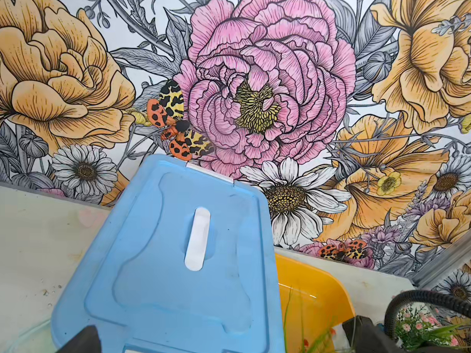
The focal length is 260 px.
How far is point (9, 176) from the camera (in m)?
0.549
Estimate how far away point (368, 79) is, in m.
0.488
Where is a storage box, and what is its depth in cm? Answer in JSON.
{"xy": [174, 284], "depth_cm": 29.7}
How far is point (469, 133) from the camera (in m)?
0.563
